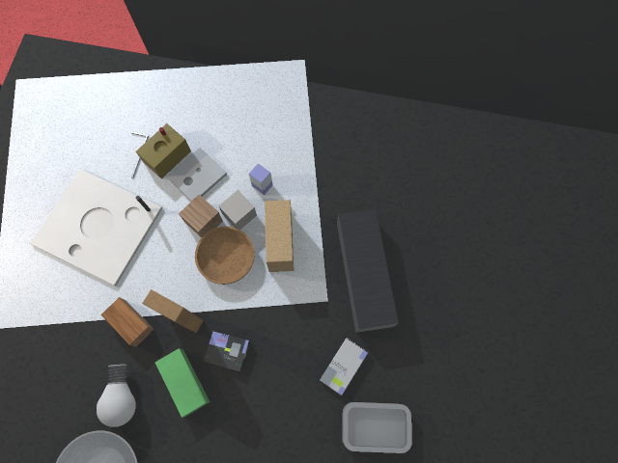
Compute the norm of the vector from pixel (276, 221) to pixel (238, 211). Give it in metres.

0.070 m.

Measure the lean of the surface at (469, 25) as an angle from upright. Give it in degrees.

0°.

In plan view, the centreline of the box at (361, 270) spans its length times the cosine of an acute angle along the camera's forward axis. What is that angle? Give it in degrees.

9°.

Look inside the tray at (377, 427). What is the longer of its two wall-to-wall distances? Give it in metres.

0.081 m.

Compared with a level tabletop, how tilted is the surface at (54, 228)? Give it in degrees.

0°.

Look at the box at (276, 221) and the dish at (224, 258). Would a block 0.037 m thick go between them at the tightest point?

No.

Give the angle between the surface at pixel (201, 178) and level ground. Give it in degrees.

0°.

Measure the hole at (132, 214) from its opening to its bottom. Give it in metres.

0.004 m.

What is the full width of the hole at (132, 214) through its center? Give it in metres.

0.025 m.

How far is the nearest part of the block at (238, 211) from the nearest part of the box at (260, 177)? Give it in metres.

0.028 m.

